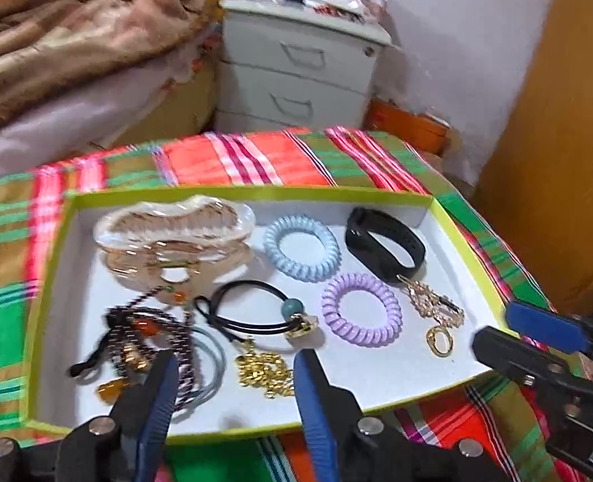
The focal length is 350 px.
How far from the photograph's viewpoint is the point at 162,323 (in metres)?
0.164

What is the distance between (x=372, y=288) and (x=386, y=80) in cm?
101.4

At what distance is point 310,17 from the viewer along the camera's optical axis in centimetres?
69.5

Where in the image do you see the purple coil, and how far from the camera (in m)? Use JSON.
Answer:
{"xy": [361, 309], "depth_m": 0.216}

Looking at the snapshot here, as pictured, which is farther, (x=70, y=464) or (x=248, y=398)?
(x=248, y=398)

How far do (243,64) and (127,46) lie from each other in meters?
0.325

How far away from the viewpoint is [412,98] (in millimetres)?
1078

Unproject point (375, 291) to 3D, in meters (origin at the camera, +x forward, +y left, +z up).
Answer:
(0.228, -0.054, -0.033)

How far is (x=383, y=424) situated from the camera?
0.079m

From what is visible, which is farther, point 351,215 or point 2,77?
point 2,77

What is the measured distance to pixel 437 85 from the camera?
115.7 cm

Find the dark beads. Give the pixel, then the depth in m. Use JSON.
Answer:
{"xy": [145, 328], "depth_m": 0.157}

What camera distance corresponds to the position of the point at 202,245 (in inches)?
7.12

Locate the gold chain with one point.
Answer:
(265, 372)

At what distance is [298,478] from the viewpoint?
0.454 ft

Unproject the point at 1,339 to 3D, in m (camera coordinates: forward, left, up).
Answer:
(0.139, 0.165, -0.054)

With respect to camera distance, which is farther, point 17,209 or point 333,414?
point 17,209

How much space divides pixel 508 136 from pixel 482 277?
1219mm

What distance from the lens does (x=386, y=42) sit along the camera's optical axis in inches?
27.82

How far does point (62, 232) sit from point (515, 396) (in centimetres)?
32.3
